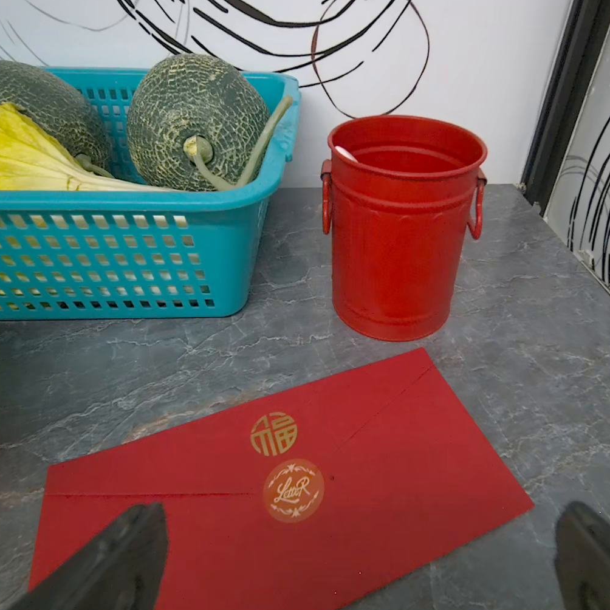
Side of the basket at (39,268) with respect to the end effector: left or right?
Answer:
left
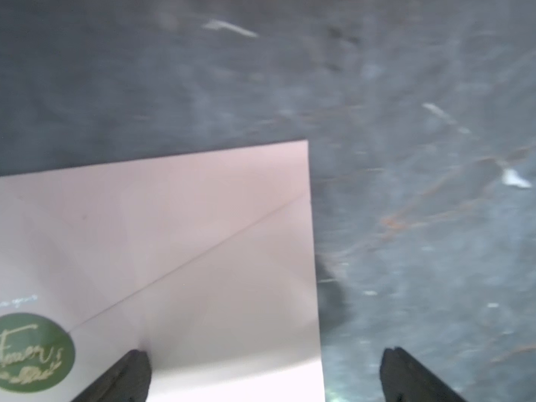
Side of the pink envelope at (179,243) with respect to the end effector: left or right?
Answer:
left
